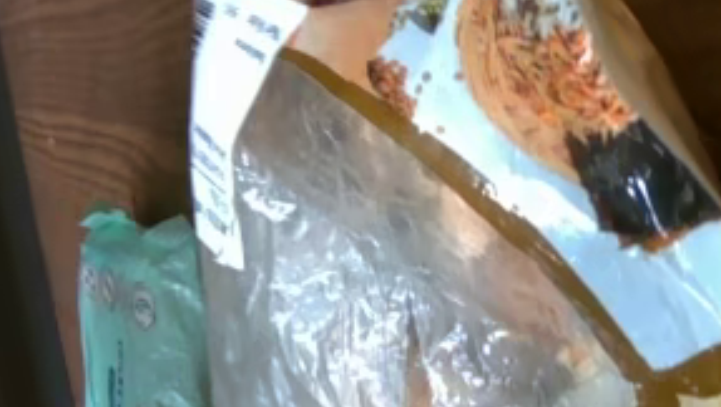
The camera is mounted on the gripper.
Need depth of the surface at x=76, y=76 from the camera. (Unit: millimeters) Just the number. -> 356
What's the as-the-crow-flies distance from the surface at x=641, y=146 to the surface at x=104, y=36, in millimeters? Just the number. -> 261
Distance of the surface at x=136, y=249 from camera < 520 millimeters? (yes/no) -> yes
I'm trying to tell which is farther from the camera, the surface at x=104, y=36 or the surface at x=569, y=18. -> surface at x=104, y=36
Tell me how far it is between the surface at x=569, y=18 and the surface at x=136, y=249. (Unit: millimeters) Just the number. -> 196
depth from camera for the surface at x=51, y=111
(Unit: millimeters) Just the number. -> 408
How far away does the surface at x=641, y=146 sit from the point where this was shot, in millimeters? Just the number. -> 87
